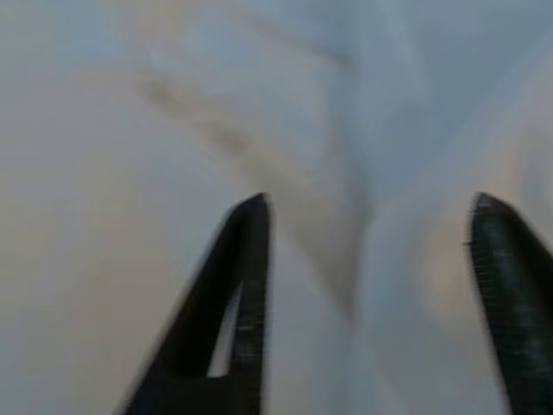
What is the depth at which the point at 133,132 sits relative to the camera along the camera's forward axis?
217 mm

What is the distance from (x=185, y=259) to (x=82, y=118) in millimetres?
71

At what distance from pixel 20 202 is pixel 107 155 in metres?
0.035

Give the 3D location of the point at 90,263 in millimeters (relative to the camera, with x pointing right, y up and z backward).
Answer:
(-65, -20, -203)

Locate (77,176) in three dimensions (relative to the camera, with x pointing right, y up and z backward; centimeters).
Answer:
(-7.2, 1.1, -21.3)

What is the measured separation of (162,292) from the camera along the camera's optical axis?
0.196 m

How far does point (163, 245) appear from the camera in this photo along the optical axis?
7.94 inches

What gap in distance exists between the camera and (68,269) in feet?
0.665

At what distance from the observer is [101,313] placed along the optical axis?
0.197 metres

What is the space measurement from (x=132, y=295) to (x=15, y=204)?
5.5cm

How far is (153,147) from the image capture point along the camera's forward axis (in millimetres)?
214

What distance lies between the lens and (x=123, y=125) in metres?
0.219

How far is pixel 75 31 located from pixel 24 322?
115 mm

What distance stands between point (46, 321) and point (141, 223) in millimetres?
46

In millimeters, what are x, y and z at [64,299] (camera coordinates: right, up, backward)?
(-73, -32, -199)

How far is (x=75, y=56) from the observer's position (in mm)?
230

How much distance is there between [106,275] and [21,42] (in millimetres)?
101

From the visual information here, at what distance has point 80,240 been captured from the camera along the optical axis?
8.10 inches
